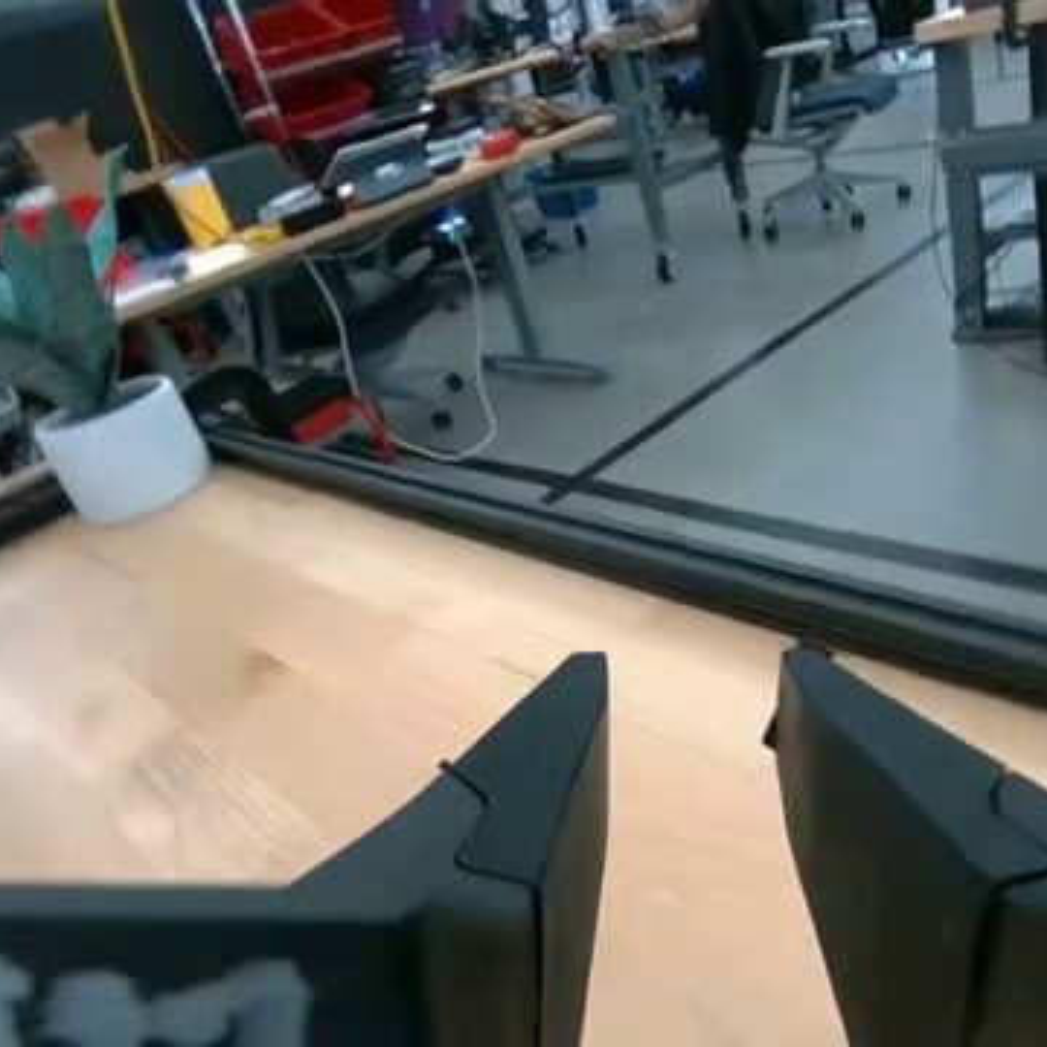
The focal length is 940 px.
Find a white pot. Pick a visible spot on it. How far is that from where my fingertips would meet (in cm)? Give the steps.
Where the fingertips would meet: pixel (689, 688), depth ≈ 10.9 cm
White pot: pixel (123, 455), depth ≈ 63.8 cm
Forward = object depth - fingertip depth = 63.8 - 10.9 = 52.9 cm
Right of the fingertips ≈ -33.5 cm
Down from the fingertips ≈ -6.9 cm
Total distance = sqrt(forward^2 + right^2 + down^2) = sqrt(52.9^2 + (-33.5)^2 + (-6.9)^2) = 63.0 cm
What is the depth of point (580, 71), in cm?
376.0
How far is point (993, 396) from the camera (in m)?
2.286
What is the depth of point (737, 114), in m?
3.688
